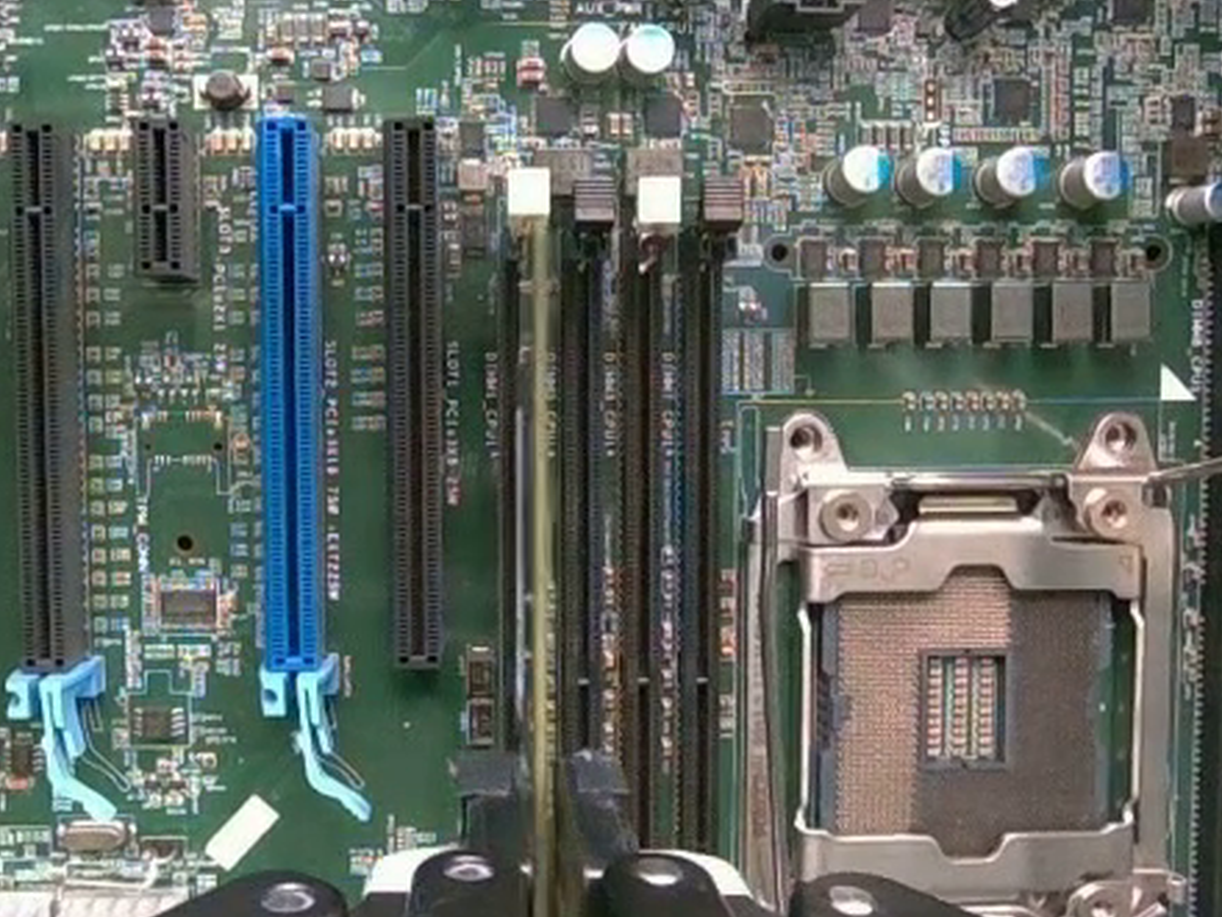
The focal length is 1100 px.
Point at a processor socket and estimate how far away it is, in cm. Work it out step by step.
Pixel: (967, 626)
Opposite edges: (751, 690), (1173, 690)
Span in the image = 1173 - 751 = 422 px
True span ≈ 7.7 cm
Distance from the camera = focal length * true span / span in the image = 1100 * 7.7 / 422 = 20.1 cm
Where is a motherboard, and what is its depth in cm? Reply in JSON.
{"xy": [270, 259], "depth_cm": 18.0}
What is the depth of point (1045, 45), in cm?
19.0
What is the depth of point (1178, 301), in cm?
19.2
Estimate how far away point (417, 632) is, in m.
0.186
